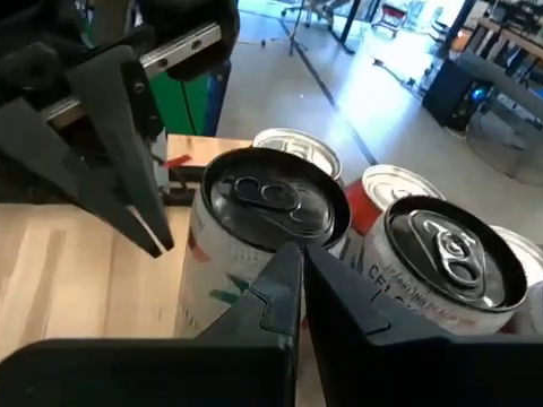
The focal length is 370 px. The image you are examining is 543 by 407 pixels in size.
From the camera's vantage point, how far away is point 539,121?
2.896 metres

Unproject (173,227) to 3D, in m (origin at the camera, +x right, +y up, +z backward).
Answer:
(-0.133, -0.033, -0.503)

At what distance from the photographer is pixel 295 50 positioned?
3735 millimetres

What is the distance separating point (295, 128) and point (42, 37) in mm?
2442

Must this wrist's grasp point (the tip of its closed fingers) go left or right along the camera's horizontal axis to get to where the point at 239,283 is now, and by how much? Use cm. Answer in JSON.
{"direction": "left", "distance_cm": 2.3}

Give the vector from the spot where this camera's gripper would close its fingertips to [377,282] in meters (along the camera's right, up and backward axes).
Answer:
(0.025, -0.010, -0.017)

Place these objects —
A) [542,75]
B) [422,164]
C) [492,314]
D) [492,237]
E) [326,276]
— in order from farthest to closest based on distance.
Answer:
[542,75], [422,164], [492,237], [492,314], [326,276]

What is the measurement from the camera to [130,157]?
149 mm

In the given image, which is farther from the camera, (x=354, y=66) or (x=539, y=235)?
(x=354, y=66)

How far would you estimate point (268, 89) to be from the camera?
9.491ft

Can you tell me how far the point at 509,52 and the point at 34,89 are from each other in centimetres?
392.4

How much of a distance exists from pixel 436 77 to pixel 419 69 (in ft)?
2.225

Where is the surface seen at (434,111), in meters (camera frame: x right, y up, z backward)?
(1.455, 0.820, -3.240)

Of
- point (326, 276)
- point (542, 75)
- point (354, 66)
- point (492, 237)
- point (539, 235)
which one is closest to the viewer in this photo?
point (326, 276)

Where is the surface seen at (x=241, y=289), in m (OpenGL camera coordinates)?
(-0.010, -0.030, -0.129)

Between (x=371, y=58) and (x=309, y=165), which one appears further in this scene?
(x=371, y=58)

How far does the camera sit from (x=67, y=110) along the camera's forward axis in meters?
0.159

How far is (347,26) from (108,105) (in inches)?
176.72

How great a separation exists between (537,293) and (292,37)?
4.180 meters

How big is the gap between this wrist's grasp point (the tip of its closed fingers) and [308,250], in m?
0.010

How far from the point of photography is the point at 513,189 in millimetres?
2628

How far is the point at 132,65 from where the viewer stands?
0.503 ft

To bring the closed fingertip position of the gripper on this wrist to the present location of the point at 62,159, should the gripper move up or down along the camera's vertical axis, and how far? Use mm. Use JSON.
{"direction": "up", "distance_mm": 34}

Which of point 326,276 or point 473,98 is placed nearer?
point 326,276

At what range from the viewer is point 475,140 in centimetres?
303.2

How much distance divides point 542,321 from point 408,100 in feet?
12.092

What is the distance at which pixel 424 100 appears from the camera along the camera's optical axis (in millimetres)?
3376
